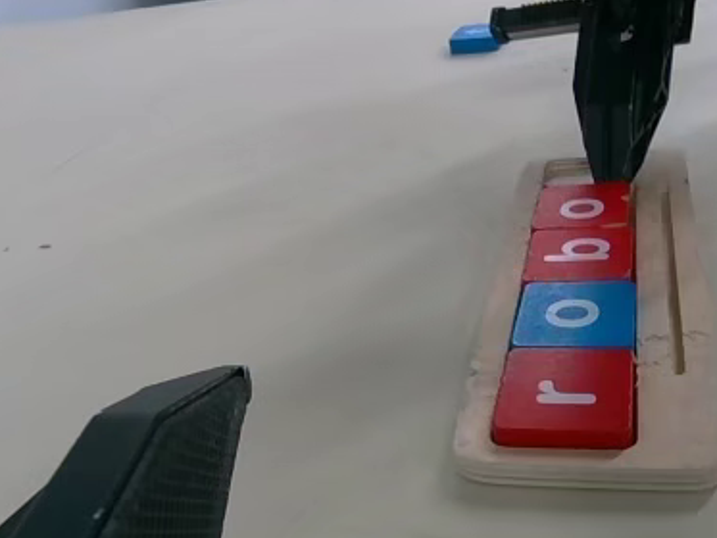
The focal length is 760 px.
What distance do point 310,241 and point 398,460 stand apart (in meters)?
0.122

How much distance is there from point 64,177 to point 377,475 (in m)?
0.295

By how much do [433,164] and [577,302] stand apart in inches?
5.27

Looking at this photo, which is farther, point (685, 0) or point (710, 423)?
point (685, 0)

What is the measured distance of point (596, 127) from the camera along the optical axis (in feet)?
0.810

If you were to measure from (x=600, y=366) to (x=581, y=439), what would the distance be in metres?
0.022

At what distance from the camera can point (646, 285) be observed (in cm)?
19.7

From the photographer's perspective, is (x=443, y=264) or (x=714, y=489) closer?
(x=714, y=489)

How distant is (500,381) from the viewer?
0.571 feet

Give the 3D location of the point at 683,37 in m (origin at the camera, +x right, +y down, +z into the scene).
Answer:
(0.110, -0.079, 0.253)

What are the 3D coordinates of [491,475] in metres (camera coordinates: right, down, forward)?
(0.029, 0.045, 0.158)

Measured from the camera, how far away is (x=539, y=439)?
156 millimetres

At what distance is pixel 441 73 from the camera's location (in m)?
0.419

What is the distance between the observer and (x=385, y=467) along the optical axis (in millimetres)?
173

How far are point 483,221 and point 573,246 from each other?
5.0cm

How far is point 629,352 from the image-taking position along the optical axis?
169 millimetres

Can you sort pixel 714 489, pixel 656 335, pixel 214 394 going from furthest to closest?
pixel 656 335
pixel 714 489
pixel 214 394

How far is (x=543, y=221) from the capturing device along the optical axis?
0.766 ft

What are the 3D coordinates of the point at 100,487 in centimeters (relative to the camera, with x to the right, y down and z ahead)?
(-2.2, 1.9, 6.7)

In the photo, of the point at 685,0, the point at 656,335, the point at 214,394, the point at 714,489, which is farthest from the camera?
the point at 685,0

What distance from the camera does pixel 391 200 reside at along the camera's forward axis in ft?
0.964

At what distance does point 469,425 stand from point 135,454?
10.9cm

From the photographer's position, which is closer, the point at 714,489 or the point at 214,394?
the point at 214,394
